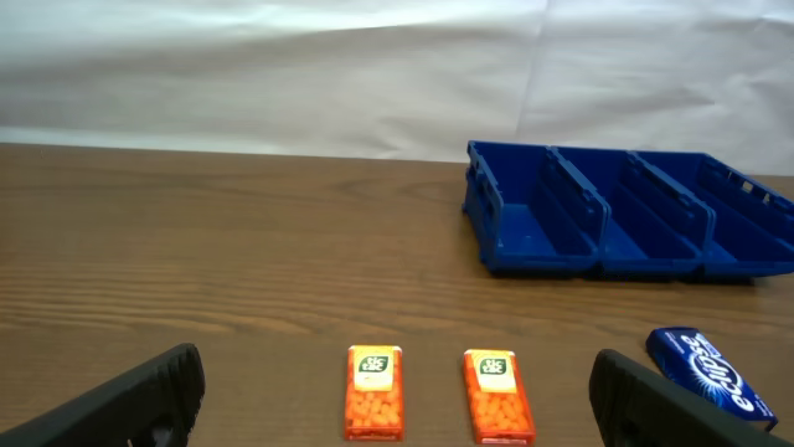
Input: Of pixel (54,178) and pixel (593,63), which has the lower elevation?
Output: Of pixel (54,178) and pixel (593,63), pixel (54,178) is lower.
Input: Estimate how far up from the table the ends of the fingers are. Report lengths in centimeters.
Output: The fingertips are 16.6 cm off the table.
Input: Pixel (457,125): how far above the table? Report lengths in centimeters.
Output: Measured up from the table, pixel (457,125) is at 6.1 cm.
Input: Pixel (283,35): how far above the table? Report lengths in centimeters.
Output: Pixel (283,35) is 16.6 cm above the table.
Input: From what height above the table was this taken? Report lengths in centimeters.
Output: The camera is 24.9 cm above the table.
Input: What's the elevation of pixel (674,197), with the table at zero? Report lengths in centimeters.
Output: Measured up from the table, pixel (674,197) is at 7.2 cm.
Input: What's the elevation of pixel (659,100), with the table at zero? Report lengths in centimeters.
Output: Measured up from the table, pixel (659,100) is at 11.0 cm.
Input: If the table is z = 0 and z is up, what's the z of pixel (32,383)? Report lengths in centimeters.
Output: Pixel (32,383) is 0.0 cm above the table.
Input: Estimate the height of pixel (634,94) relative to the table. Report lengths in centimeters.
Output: Measured up from the table, pixel (634,94) is at 11.7 cm.
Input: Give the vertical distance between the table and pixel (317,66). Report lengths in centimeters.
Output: Measured up from the table, pixel (317,66) is at 13.1 cm.
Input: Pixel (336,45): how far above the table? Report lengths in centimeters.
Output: Pixel (336,45) is 15.9 cm above the table.
